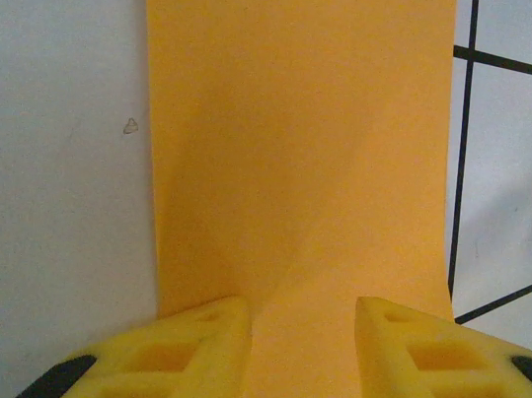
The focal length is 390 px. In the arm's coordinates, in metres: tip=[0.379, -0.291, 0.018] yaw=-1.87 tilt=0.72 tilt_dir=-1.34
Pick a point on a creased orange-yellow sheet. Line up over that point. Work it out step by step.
Creased orange-yellow sheet: pixel (301, 54)
Spot straight below the gripper: (281, 302)
Error right in the image ≈ 0.006 m
Error up in the image ≈ 0.062 m
Image right, in the arm's axes = (cos(yaw), sin(yaw)) = (cos(-1.87), sin(-1.87)) = (-0.295, -0.956)
Image up, in the arm's axes = (-sin(yaw), cos(yaw)) = (0.956, -0.295)
Move = error right · image right + error up · image up = 0.006 · (-0.295, -0.956) + 0.062 · (0.956, -0.295) = (0.058, -0.024) m
Goal = tip + move = (0.379, -0.291) + (0.058, -0.024) = (0.437, -0.315) m
Length of the move = √(0.058² + (-0.024)²) = 0.063 m
Lined up before moving (within 0.02 m)? 0.063 ≥ 0.02, so no
